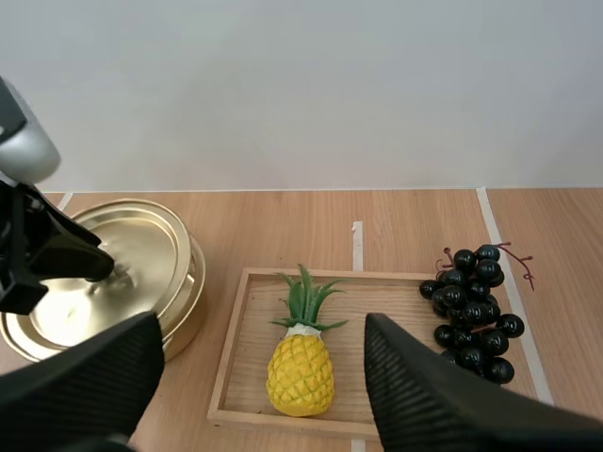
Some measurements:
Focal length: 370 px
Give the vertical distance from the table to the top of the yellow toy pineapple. Its top is 6.6 cm up.
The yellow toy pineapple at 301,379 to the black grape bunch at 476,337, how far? roughly 15.6 cm
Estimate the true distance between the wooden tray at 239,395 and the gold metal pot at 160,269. The distance is about 14.1 cm.
